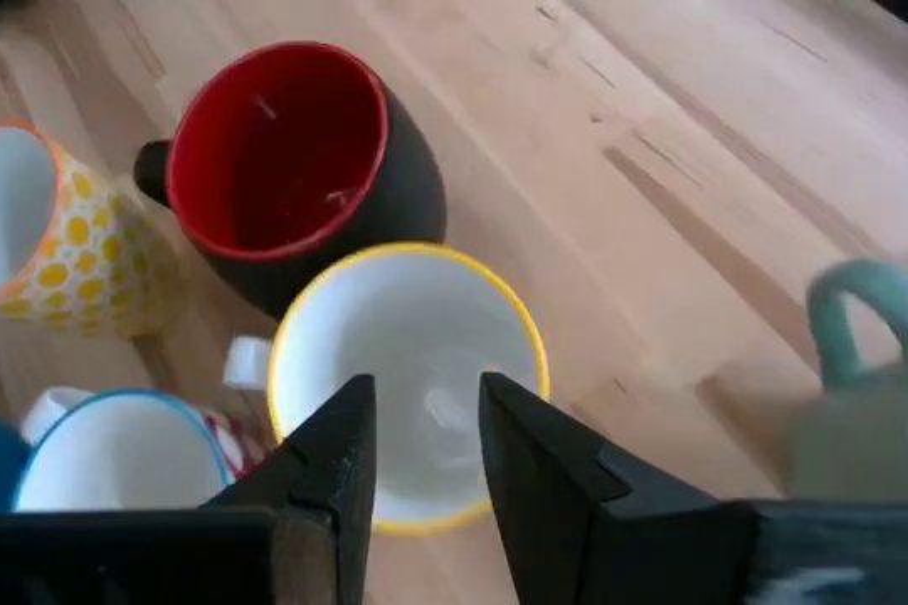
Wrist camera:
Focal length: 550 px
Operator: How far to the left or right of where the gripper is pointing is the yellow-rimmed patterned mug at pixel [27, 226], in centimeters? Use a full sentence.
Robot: The off-center distance of the yellow-rimmed patterned mug at pixel [27, 226] from the gripper centerline is 17.7 cm to the left.
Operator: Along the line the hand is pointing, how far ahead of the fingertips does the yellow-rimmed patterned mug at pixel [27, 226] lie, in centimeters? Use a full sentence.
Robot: In the gripper's forward direction, the gap from the tips to the yellow-rimmed patterned mug at pixel [27, 226] measures 15.5 cm.
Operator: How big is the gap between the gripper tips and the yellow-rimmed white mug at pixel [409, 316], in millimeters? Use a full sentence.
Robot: Right now, the yellow-rimmed white mug at pixel [409, 316] is 94 mm from the gripper tips.
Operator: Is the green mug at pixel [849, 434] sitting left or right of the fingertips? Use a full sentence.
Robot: The green mug at pixel [849, 434] is positioned to the gripper's right.
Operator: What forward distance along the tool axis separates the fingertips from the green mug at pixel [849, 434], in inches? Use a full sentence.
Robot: The approach-axis offset between the TCP and the green mug at pixel [849, 434] is 1.8 in.
